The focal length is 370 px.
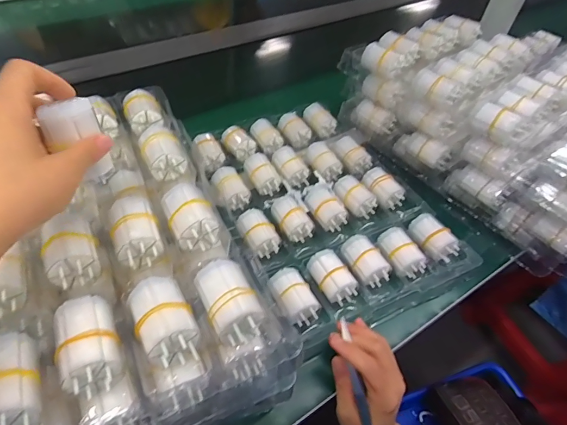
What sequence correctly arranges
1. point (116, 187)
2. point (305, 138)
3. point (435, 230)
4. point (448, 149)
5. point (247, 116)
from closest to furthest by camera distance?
point (116, 187) → point (435, 230) → point (448, 149) → point (305, 138) → point (247, 116)

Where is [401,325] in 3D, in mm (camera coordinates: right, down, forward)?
(139, 135, 443)

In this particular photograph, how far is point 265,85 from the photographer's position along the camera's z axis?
1794 millimetres

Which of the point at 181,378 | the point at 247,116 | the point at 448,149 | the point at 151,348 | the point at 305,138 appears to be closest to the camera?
the point at 151,348

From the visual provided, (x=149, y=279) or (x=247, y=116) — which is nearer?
(x=149, y=279)

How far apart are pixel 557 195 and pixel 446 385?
1.093ft

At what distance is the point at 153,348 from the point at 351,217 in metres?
0.35

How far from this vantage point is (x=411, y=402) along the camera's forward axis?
631mm

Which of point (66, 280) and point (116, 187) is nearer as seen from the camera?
point (66, 280)

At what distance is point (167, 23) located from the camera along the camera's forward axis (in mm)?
1344

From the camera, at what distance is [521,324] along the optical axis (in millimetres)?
1285

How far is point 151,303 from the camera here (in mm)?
263

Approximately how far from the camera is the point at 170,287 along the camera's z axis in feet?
0.91

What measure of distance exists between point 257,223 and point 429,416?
1.448 ft

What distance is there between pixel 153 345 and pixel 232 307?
5.9cm

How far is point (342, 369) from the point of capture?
369mm

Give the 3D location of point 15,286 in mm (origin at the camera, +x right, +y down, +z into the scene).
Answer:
(-204, 57, 270)

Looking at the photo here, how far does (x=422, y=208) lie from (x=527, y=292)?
713 mm

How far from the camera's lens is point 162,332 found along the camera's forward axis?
0.796 feet

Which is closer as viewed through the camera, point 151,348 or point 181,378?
point 151,348

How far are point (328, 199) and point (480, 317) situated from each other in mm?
958

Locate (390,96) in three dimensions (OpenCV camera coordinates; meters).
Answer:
(0.165, -0.179, 0.591)

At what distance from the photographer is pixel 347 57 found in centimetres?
61.5
